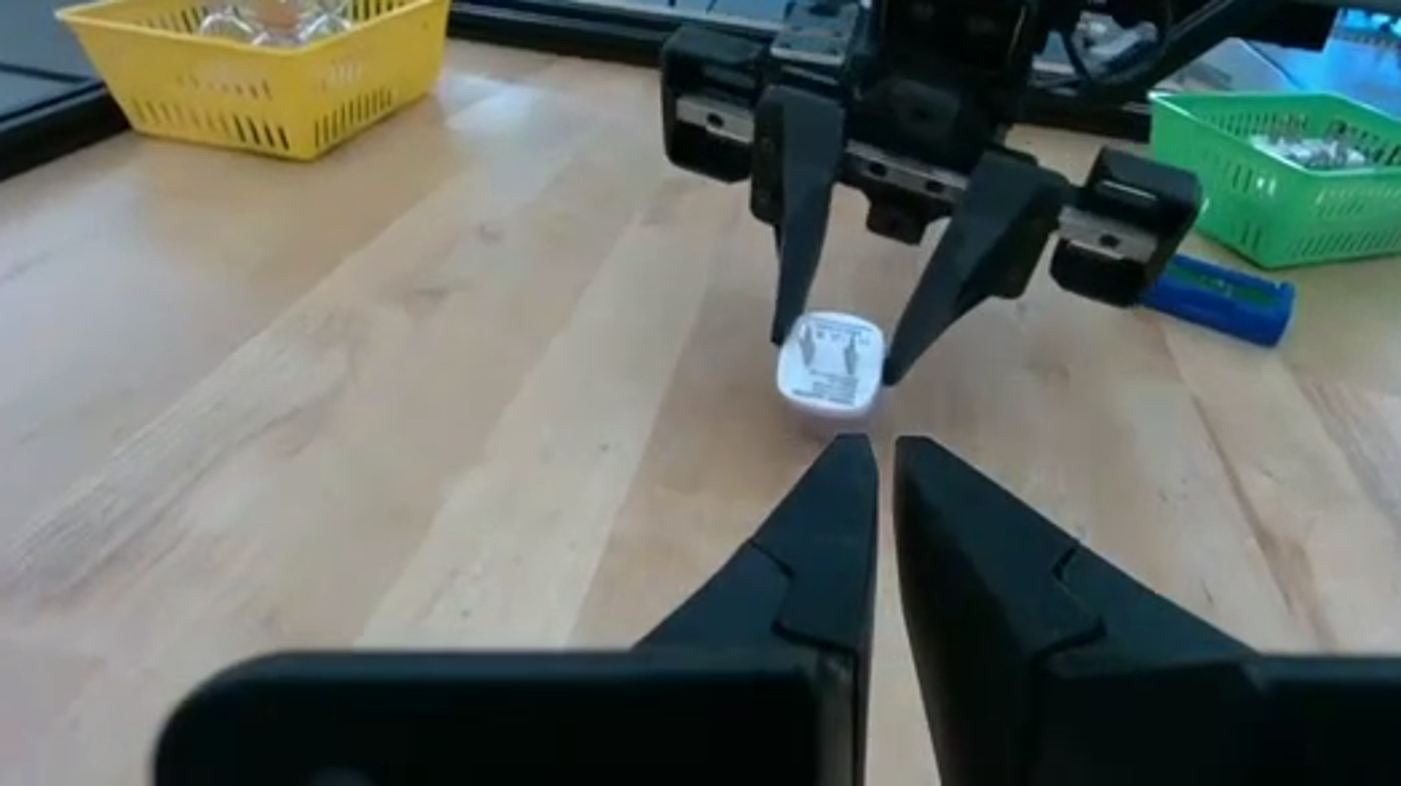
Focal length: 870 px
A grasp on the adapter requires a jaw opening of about 0.03 metres.
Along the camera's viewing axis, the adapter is 0.25 metres out.
